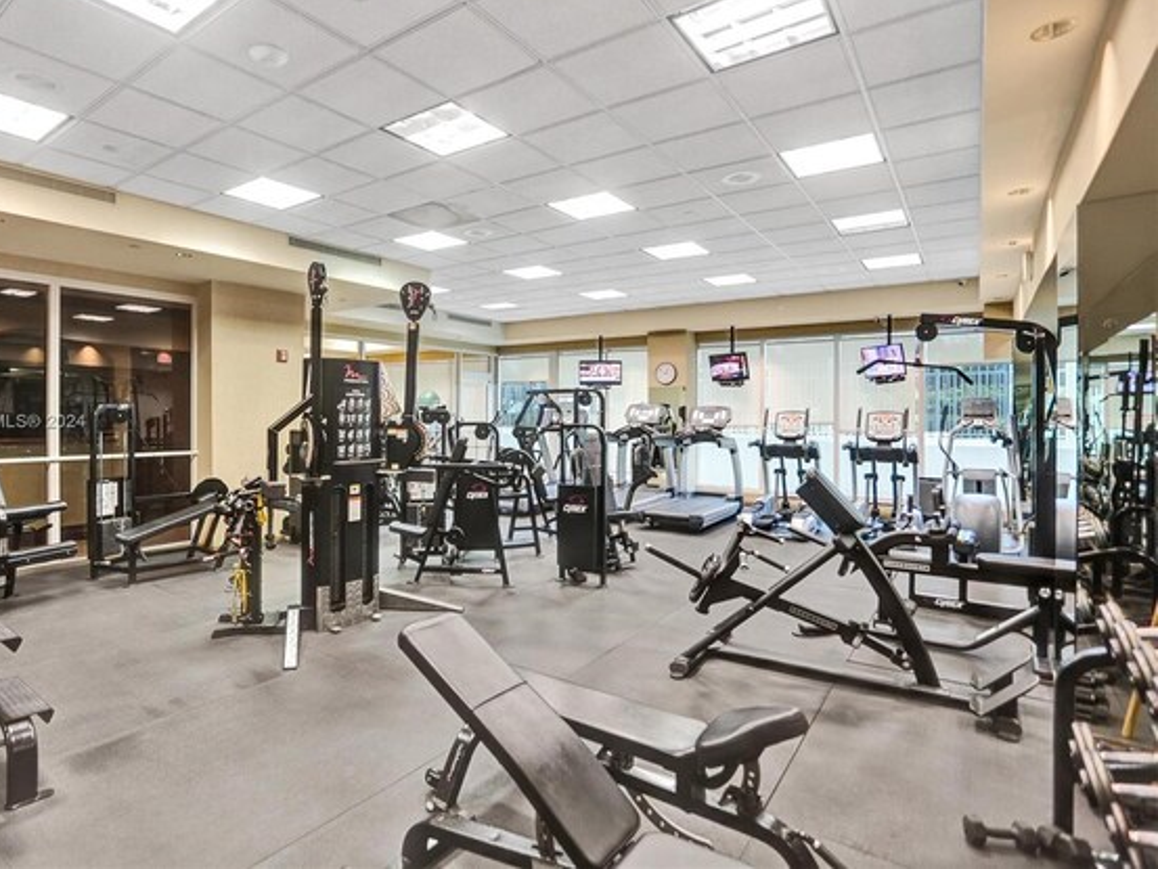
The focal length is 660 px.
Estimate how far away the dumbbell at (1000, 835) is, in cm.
226.4
